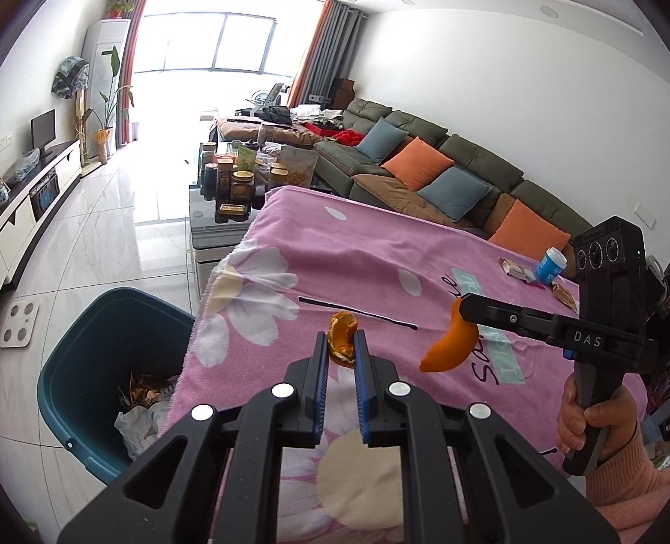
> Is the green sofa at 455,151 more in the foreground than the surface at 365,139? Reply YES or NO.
YES
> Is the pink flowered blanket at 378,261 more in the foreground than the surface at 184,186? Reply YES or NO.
YES
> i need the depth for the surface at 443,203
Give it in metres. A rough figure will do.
1.44 metres
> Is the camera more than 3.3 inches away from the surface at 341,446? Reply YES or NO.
YES
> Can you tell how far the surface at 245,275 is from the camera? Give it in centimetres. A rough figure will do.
23 centimetres
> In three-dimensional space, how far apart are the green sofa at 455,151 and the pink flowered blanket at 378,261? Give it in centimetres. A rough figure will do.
171 centimetres
